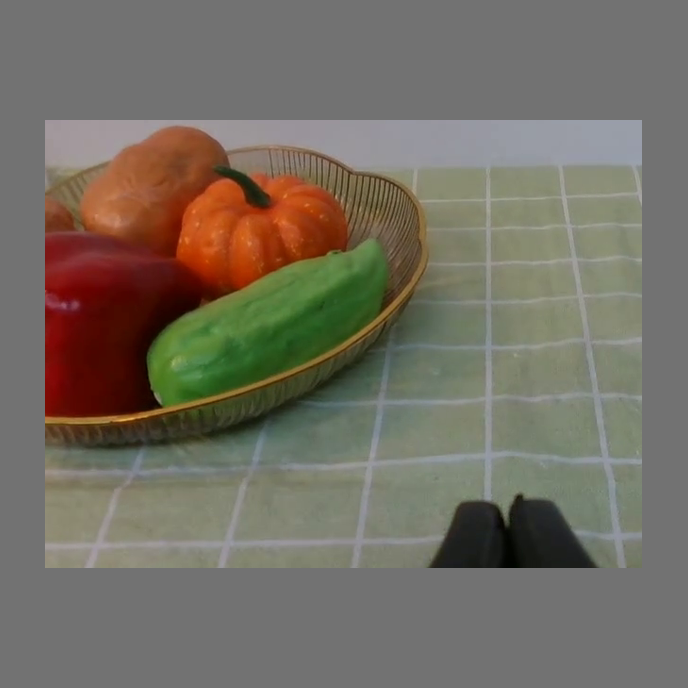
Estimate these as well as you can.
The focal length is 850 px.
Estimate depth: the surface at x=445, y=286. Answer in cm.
~50.4 centimetres
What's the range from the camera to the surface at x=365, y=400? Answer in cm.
~43.1 centimetres
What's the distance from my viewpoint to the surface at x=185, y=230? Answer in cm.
~45.6 centimetres
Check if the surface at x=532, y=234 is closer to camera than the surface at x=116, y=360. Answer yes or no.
no
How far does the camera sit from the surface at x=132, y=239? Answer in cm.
~46.9 centimetres
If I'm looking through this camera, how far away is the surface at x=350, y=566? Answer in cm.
~35.1 centimetres
